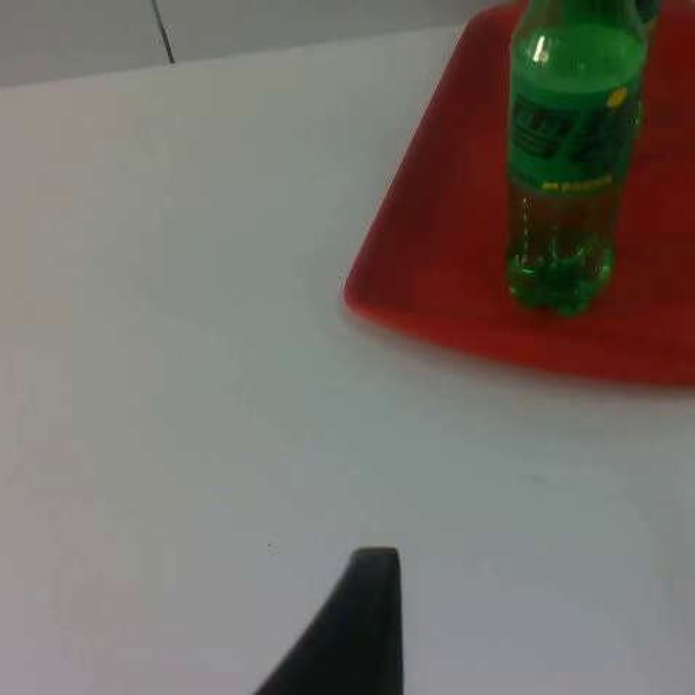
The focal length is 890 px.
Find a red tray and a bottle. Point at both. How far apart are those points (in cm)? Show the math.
Red tray: pixel (694, 310), depth ≈ 52.1 cm
Bottle: pixel (578, 49), depth ≈ 40.1 cm
Difference across the image ≈ 14.1 cm
Depth difference = 52.1 − 40.1 = 12.0 cm
Total distance = √(difference across the image² + depth difference²) = √(14.1² + 12.0²) = 18.5 cm
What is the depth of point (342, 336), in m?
0.525
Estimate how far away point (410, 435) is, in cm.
47.7
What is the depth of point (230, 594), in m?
0.424
